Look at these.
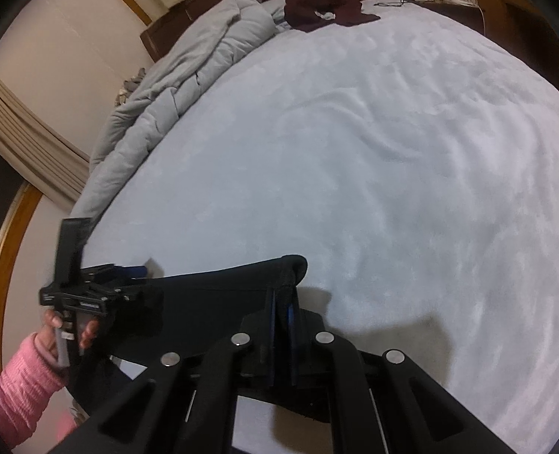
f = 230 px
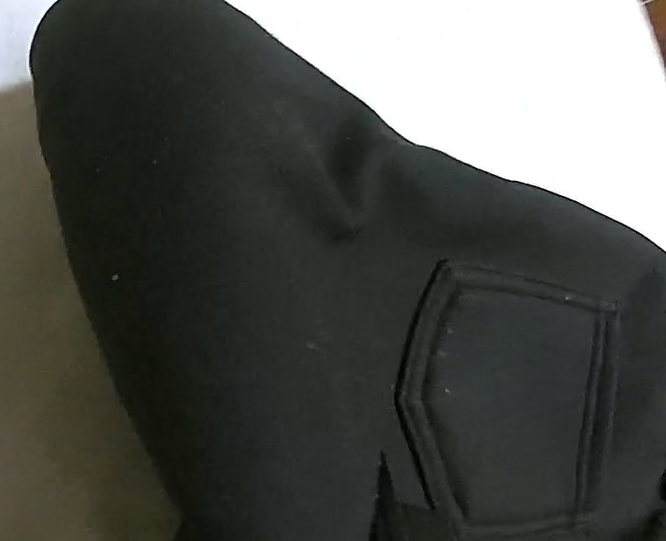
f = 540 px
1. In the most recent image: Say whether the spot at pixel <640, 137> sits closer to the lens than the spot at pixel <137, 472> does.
no
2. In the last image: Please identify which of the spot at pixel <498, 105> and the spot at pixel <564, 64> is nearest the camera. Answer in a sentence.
The spot at pixel <498, 105> and the spot at pixel <564, 64> differ in depth, and the closer of them is the spot at pixel <498, 105>.
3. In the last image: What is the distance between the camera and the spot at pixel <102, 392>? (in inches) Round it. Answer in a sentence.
From where the picture was taken, the spot at pixel <102, 392> is about 6 in away.
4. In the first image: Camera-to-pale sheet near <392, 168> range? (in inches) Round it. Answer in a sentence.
Measured from the camera, the pale sheet near <392, 168> is 8 in away.
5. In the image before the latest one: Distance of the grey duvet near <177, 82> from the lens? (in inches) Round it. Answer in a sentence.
The depth at the grey duvet near <177, 82> is 26 in.
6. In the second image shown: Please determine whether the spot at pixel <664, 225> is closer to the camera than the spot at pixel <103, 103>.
no
